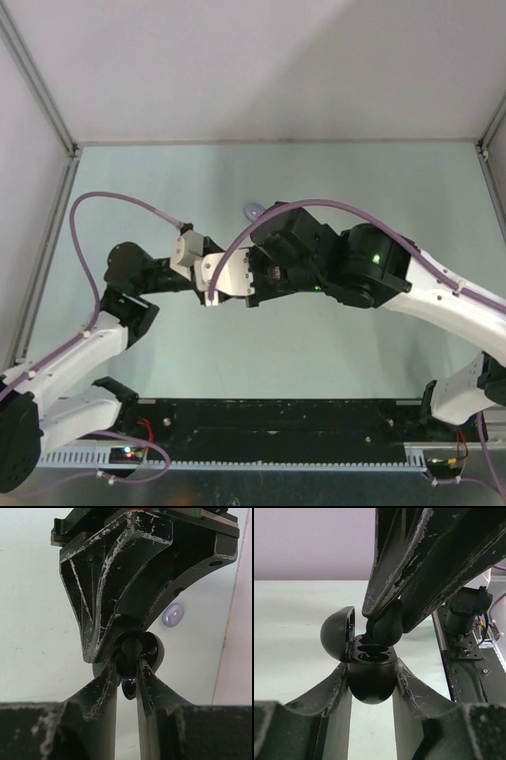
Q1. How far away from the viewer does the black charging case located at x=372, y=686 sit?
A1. 0.102 metres.

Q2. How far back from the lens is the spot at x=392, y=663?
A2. 0.106 metres.

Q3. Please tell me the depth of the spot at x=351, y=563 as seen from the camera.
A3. 0.775 metres.

